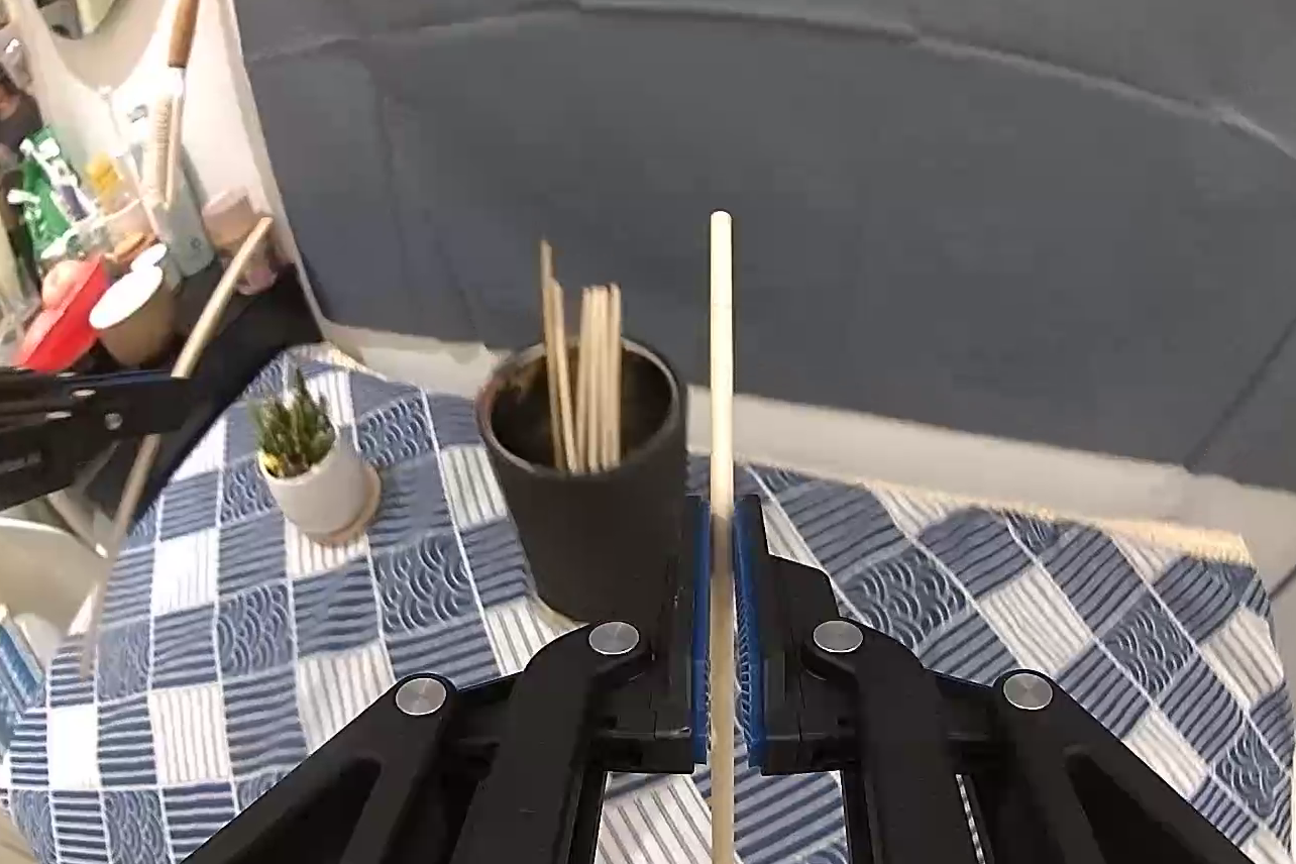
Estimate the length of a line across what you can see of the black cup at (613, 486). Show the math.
Physical size ≈ 9.3 cm
Opposite edges: (502, 489), (685, 485)
Size in the image = √((685 - 502)² + (489 - 485)²) = 183 px
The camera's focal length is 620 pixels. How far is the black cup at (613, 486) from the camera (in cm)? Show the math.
Distance = focal length · physical size / size in the image = 620 · 9.3 / 183 = 31.5 cm
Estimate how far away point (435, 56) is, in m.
0.389
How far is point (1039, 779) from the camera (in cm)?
5.0
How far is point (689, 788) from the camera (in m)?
0.294
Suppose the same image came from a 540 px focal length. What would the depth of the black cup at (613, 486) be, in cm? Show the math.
Distance = focal length · physical size / size in the image = 540 · 9.3 / 183 = 27.4 cm
